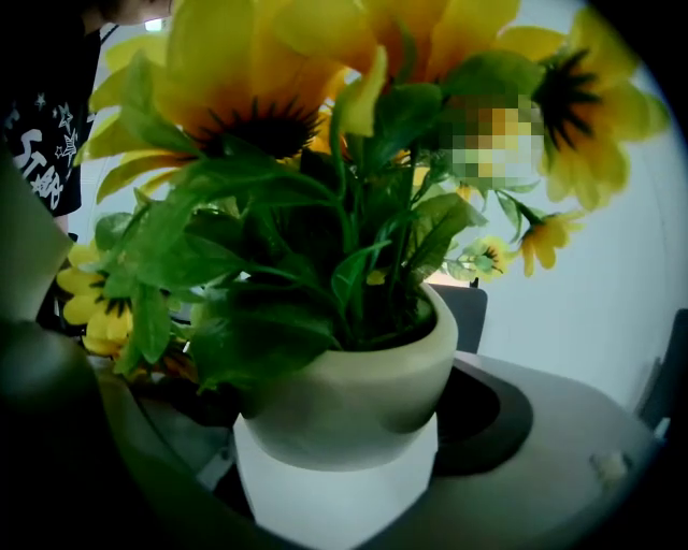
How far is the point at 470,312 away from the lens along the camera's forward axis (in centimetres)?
27.7

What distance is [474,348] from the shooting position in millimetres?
260

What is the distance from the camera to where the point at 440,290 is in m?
0.336
